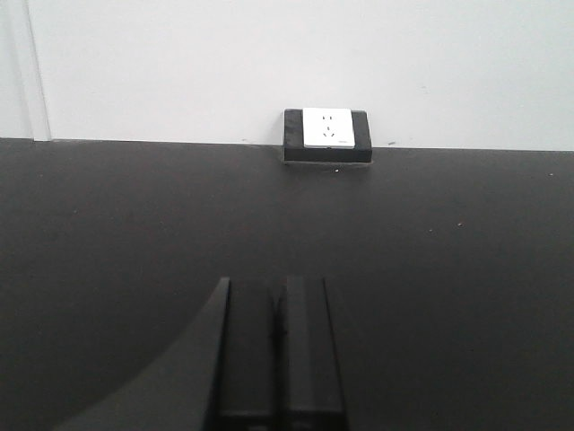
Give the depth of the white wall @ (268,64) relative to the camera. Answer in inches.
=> The depth is 29.7in.
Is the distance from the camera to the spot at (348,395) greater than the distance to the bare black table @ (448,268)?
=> No
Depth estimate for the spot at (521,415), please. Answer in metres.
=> Looks like 0.292m.
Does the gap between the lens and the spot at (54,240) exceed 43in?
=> No
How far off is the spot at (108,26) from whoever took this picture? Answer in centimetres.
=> Depth: 72.4cm.
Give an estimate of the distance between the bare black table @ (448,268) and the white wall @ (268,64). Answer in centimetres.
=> It's about 46.6cm.
